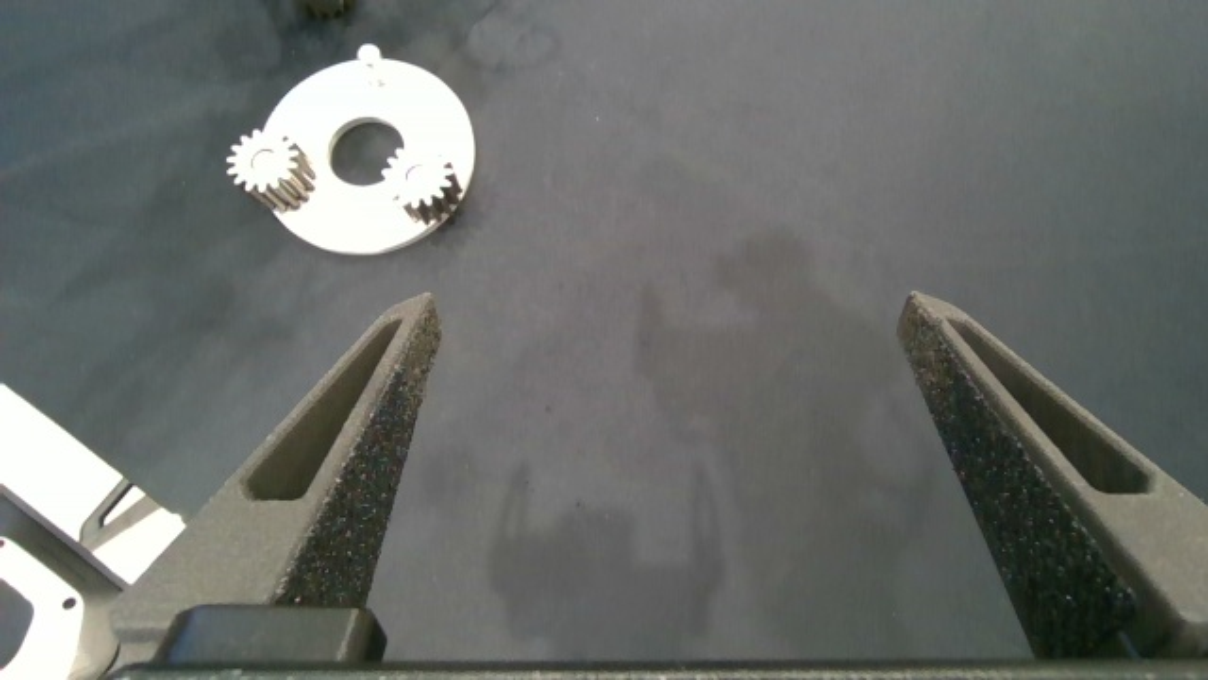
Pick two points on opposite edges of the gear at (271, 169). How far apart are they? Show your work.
True span ≈ 3.9 cm
Edges: (254, 195), (290, 142)
Span in the image = sqrt((290 - 254)^2 + (195 - 142)^2) = 64 px
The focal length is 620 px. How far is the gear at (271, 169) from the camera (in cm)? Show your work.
Depth = focal length * true span / span in the image = 620 * 3.9 / 64 = 37.8 cm
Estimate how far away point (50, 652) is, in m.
0.366
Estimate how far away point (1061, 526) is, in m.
0.078
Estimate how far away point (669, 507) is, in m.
0.357
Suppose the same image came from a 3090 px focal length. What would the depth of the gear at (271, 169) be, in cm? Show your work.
Depth = focal length * true span / span in the image = 3090 * 3.9 / 64 = 188.3 cm
